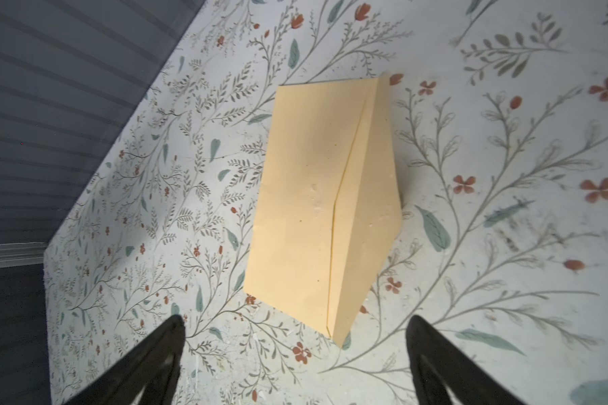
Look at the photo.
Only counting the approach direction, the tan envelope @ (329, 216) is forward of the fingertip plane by 12.0 centimeters.
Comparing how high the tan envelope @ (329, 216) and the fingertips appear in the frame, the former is higher.
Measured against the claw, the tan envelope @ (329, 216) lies right.
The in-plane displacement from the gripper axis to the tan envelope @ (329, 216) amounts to 3.3 centimeters to the right and 2.2 centimeters down.
